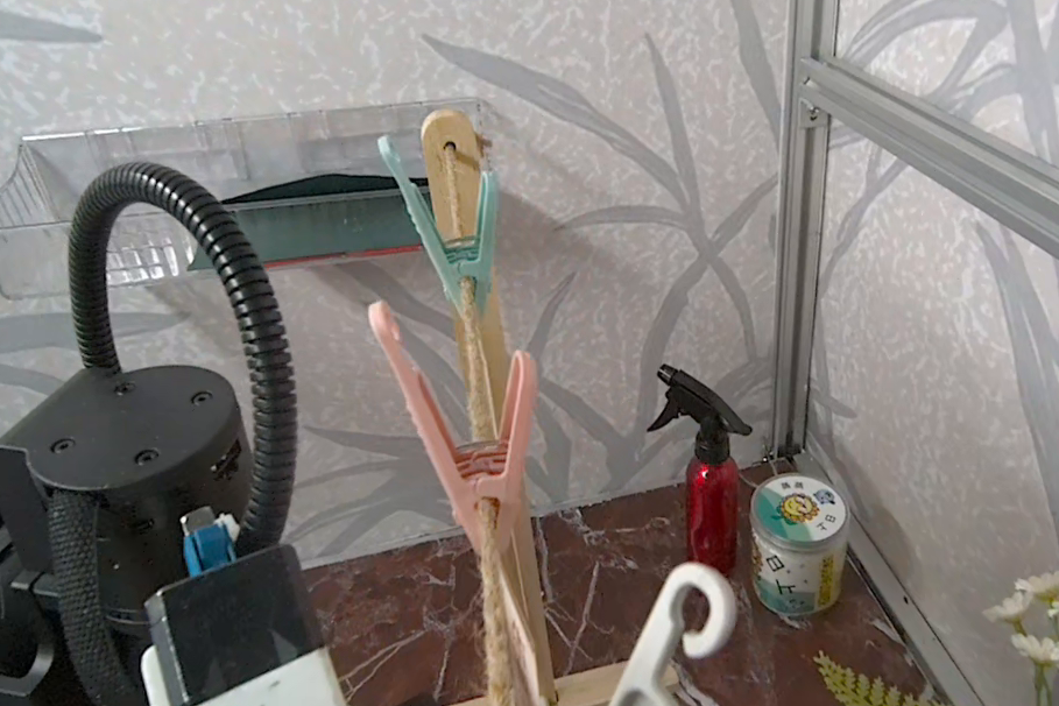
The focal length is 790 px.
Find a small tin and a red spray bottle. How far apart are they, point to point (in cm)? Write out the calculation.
Small tin: at (800, 514), depth ≈ 67.7 cm
Red spray bottle: at (715, 485), depth ≈ 69.6 cm
Gap across the image ≈ 7.4 cm
Depth gap = 69.6 - 67.7 = 1.9 cm
Total distance = √(gap across the image² + depth gap²) = √(7.4² + 1.9²) = 7.6 cm
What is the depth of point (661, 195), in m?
0.757
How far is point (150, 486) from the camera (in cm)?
22.0
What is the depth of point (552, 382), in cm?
82.6
